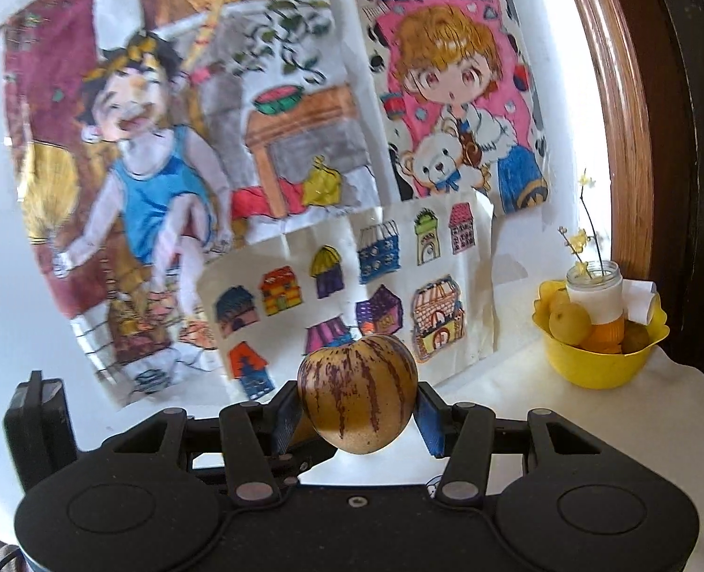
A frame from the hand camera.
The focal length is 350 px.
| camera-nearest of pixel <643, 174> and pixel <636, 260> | Pixel <643, 174>. |
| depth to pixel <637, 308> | 14.5 inches. |
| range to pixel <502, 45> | 14.2 inches. |
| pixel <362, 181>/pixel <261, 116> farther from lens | Pixel <362, 181>. |
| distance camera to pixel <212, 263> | 12.1 inches. |
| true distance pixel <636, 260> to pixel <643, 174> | 5.4 inches. |
